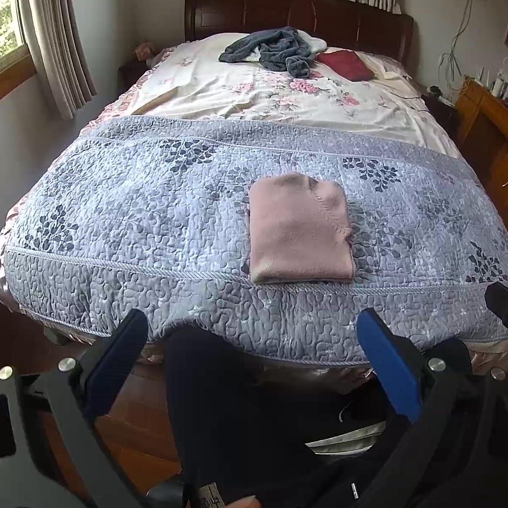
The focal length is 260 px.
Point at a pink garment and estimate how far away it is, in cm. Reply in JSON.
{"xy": [299, 231], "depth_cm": 50.6}
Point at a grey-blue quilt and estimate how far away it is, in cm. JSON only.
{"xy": [134, 218], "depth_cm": 55.8}
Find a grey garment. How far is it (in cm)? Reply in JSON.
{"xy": [276, 51], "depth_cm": 118.0}
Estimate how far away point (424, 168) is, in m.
0.731
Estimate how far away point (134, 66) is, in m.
1.512
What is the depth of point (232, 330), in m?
0.438
